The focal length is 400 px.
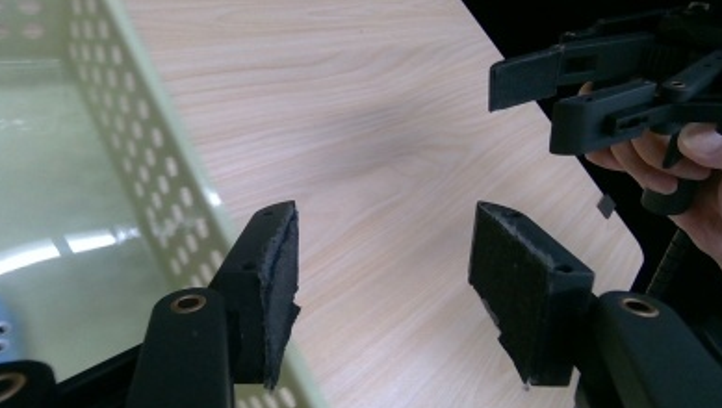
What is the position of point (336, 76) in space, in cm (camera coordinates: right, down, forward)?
(-2.2, -11.3, 36.0)

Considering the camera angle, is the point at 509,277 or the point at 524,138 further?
the point at 524,138

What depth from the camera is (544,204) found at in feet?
1.499

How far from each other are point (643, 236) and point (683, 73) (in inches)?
20.14

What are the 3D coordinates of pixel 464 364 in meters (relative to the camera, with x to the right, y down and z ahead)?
(0.076, 0.118, 0.295)

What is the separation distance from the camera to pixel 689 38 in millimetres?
200

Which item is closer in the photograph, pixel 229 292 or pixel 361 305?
pixel 229 292

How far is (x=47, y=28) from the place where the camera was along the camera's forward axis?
0.700 ft

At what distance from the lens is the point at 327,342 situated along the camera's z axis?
9.72 inches

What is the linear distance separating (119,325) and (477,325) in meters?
0.249

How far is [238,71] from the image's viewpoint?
30.4 centimetres

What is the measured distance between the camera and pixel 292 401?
15.1cm

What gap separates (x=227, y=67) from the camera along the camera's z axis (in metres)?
0.300

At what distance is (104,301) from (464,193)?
30.2 cm

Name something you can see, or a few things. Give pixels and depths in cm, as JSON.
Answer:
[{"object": "pale green perforated basket", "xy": [143, 160], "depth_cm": 19.0}]

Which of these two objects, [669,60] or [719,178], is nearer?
[669,60]

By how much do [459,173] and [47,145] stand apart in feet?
1.059

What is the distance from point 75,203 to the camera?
0.673ft
